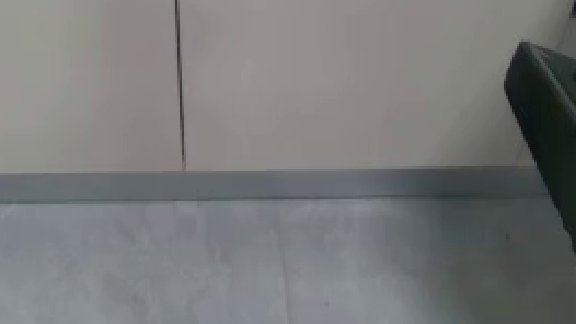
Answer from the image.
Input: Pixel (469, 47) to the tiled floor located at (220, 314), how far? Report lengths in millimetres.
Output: Roughly 415 mm.
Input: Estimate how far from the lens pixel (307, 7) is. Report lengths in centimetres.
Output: Close to 72.3 cm.
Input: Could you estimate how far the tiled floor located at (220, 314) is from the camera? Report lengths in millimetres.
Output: That's 858 mm.
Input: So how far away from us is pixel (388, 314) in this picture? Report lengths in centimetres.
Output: Maybe 88.1 cm.
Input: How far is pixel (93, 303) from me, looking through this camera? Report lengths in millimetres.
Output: The depth is 849 mm.
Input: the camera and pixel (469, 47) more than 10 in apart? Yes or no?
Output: Yes.
